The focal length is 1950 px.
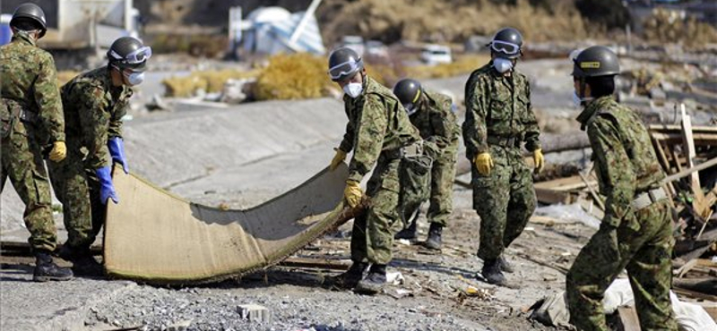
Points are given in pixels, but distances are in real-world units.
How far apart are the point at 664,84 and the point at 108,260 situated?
41.2 metres

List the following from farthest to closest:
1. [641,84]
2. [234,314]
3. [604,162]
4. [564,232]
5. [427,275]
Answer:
[641,84], [564,232], [427,275], [234,314], [604,162]

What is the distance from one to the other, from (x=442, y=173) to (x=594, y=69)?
7.08 meters

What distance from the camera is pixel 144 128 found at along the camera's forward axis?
98.2 feet

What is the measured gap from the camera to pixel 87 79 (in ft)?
46.6

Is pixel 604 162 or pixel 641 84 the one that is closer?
pixel 604 162

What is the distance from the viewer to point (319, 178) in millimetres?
14733

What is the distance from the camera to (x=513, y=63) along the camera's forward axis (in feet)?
51.8

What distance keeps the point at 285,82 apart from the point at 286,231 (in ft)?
98.0

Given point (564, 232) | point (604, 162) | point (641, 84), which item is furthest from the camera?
point (641, 84)

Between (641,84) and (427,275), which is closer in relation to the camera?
(427,275)

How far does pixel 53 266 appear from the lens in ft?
46.0

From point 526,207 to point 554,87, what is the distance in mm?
50863

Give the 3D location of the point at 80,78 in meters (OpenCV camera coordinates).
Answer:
(-2.05, -0.64, 14.34)

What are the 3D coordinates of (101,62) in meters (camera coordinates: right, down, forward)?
(-7.13, -2.87, 54.13)

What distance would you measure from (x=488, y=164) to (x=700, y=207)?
3.98 m

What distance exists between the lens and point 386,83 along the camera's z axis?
53.1m

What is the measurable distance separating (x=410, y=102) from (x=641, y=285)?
6332 millimetres

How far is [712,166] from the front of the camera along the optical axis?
63.2ft

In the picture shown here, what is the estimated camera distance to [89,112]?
14100 mm

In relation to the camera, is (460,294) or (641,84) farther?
(641,84)

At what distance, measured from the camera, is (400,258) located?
1714cm

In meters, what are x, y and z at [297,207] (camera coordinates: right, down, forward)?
(-0.46, 0.32, 14.64)
